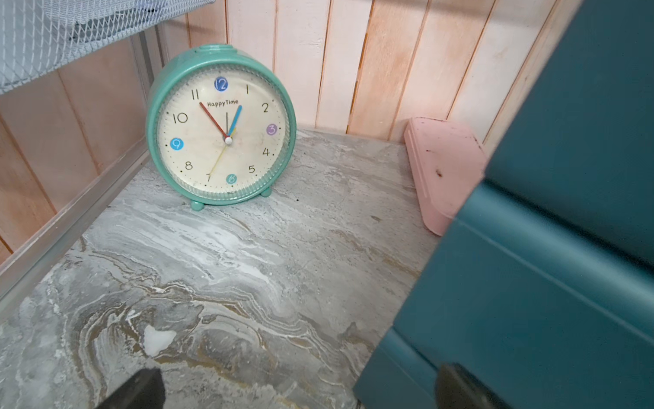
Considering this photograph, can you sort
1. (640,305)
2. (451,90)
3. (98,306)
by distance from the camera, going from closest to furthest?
(640,305) < (98,306) < (451,90)

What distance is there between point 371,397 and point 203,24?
0.439 meters

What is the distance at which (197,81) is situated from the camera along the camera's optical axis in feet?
0.678

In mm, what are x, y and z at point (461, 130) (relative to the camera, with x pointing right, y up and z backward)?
(171, 89, -397)

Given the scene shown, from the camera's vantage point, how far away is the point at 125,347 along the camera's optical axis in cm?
16.9

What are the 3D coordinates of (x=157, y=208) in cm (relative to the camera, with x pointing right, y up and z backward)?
(-15.8, -0.4, -25.6)

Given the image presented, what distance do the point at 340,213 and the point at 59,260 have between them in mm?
238

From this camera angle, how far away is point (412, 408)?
0.451 ft

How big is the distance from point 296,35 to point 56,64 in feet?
0.964

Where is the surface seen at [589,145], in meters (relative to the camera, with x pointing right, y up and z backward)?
(0.057, 0.012, -0.069)

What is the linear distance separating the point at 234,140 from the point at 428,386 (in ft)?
0.696

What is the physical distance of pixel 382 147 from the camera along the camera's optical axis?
39.7 centimetres

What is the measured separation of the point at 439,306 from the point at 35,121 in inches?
14.30

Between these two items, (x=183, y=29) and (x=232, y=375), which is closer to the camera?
(x=232, y=375)

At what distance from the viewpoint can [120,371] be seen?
0.160 meters

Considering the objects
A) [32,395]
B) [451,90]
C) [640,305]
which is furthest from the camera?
[451,90]

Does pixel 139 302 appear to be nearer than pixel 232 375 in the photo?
No

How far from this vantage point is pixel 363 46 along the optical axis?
0.391 m

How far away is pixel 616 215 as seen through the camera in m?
0.071

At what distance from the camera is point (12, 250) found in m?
0.246

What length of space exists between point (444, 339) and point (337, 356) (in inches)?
3.90

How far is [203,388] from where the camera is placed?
163mm
